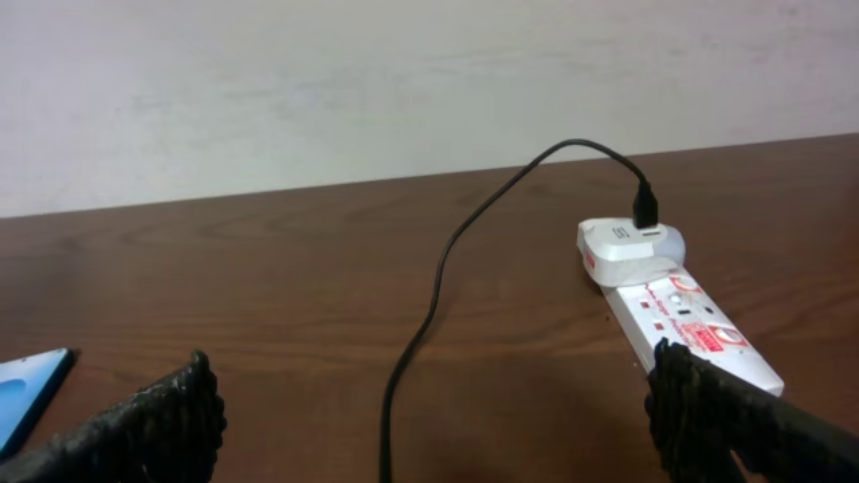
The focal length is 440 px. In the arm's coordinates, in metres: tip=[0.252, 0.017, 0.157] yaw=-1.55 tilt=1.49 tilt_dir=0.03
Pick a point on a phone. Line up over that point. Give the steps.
Phone: pixel (31, 374)
Going straight down, the gripper lands: below the picture
Gap right in the picture ≈ -0.343 m
Gap up in the picture ≈ 0.185 m
Picture right, in the arm's axes = (cos(yaw), sin(yaw)) = (cos(-1.55), sin(-1.55)) = (0.021, -1.000)
Picture up, in the arm's axes = (-sin(yaw), cos(yaw)) = (1.000, 0.021)
Move = gap right · picture right + gap up · picture up = -0.343 · (0.021, -1.000) + 0.185 · (1.000, 0.021) = (0.178, 0.347) m
Target = tip + move = (0.252, 0.017) + (0.178, 0.347) = (0.430, 0.364) m
Length of the move = √(0.178² + 0.347²) = 0.390 m
Lined up already (within 0.02 m)? 0.390 ≥ 0.02, so no
